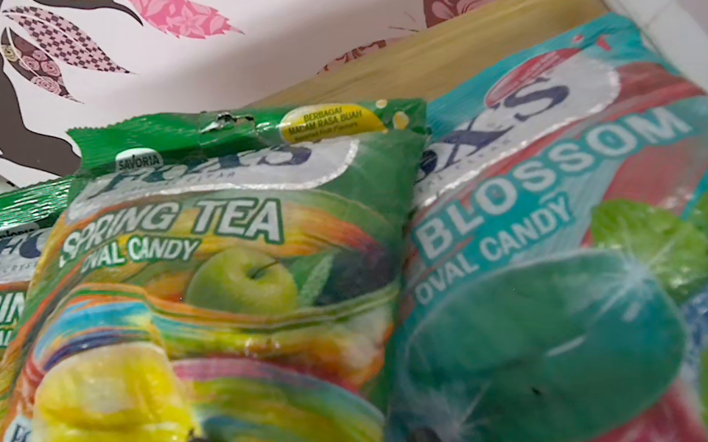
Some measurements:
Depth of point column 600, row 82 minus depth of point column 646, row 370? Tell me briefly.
About 3.0 cm further away.
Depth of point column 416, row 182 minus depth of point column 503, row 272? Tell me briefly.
About 2.5 cm further away.
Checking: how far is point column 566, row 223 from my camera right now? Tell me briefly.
Roughly 10.6 cm.
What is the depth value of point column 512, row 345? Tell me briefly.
10.1 cm.
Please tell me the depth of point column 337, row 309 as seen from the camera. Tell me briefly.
Roughly 9.9 cm from the viewpoint.
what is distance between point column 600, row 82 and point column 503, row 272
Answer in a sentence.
I'd say 5.5 cm.
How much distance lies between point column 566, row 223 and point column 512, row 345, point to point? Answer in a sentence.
I get 2.6 cm.
